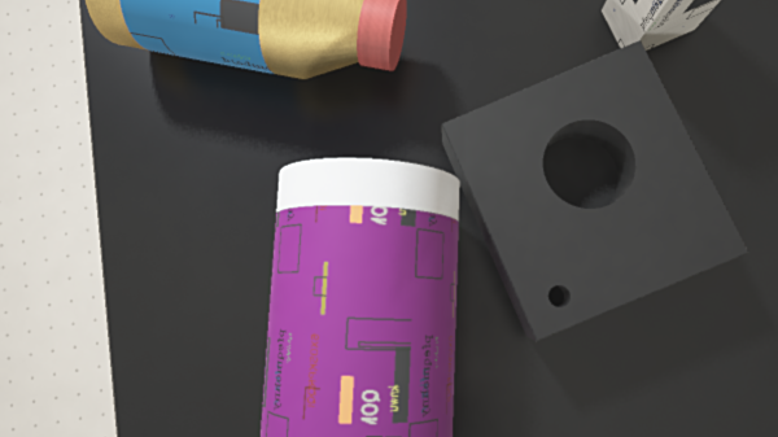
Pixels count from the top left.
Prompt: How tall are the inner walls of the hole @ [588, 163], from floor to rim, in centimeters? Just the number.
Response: 2.3

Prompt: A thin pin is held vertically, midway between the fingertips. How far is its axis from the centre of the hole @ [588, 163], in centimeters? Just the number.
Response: 11.3

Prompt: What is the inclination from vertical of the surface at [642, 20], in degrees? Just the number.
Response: 0

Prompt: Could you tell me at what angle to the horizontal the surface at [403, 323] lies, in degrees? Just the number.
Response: 31

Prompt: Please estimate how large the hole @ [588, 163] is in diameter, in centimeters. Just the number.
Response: 3.4

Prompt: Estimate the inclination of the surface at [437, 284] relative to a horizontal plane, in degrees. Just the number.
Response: 55

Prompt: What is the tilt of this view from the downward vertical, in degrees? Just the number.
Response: 11

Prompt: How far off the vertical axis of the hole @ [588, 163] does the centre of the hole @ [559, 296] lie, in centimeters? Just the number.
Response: 5.1

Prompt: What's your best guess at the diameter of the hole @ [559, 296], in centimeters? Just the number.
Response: 0.8

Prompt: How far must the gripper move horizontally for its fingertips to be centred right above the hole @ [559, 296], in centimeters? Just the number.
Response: 6.9

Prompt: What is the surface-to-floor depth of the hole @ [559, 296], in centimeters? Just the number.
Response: 1.2

